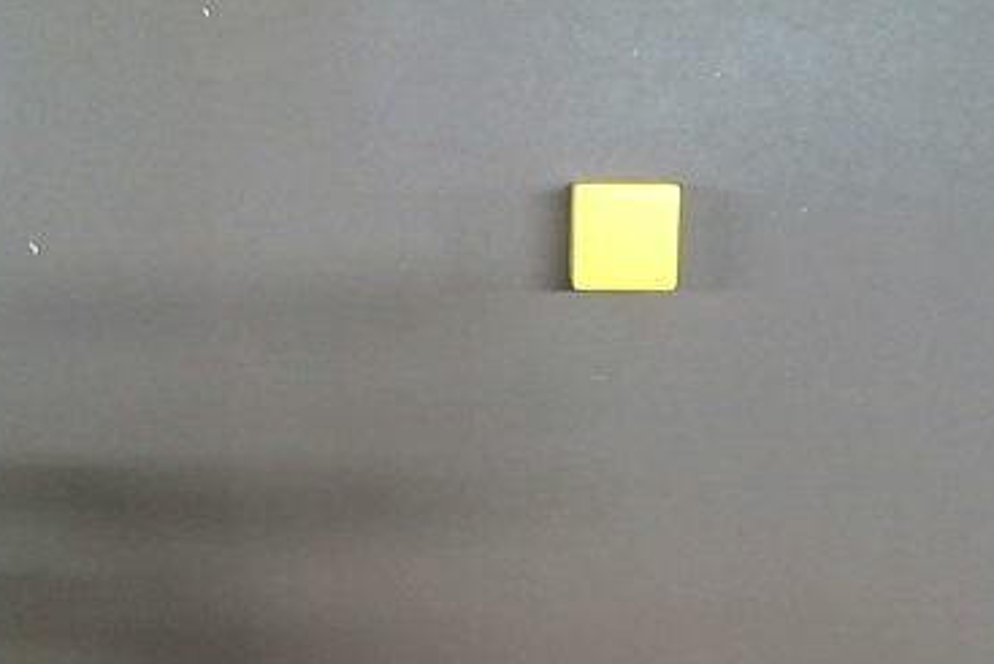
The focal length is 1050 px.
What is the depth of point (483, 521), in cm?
59.5
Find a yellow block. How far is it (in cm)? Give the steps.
Pixel: (624, 242)
Edges: (572, 235), (678, 235)
Size in pixels = 678 - 572 = 106 px
Actual size: about 5.2 cm
Depth = focal length * actual size / size in pixels = 1050 * 5.2 / 106 = 51.5 cm
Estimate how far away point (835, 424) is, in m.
0.576
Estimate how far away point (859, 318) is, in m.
0.558
